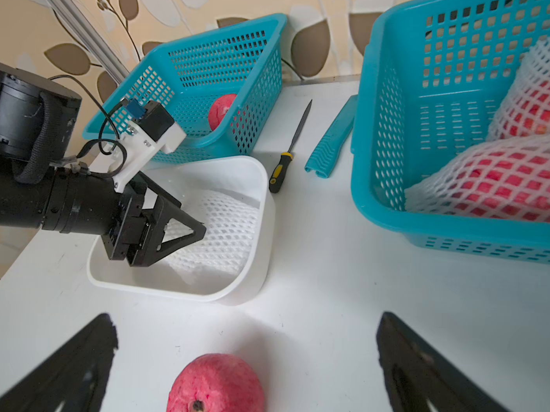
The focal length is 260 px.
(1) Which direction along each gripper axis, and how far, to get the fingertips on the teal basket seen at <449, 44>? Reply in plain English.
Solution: Shift 9 in right, 3 in up and 10 in forward.
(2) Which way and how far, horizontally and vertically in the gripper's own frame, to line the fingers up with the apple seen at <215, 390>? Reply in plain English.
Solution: Aligning the claw with the apple seen at <215, 390> in the gripper frame takes 1 in left and 5 in down.
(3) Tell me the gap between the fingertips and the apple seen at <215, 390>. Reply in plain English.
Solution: About 6 in.
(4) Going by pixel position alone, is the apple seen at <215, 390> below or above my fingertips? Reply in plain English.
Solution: The apple seen at <215, 390> appears below the fingertips in the picture.
